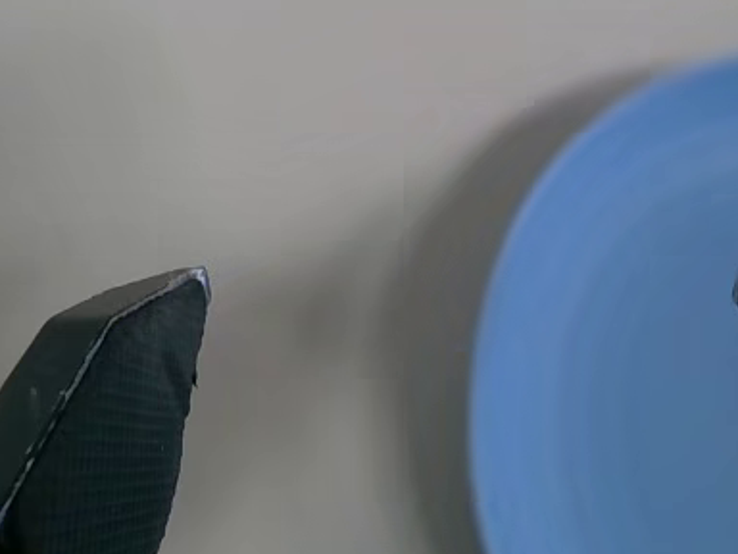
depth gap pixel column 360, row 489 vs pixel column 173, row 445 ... 68 mm
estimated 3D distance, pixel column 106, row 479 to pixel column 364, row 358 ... 100 mm
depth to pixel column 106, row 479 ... 73 mm
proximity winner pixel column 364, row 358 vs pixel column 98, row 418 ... pixel column 98, row 418
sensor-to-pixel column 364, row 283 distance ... 178 mm
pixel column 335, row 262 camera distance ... 179 mm
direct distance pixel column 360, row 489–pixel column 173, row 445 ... 75 mm
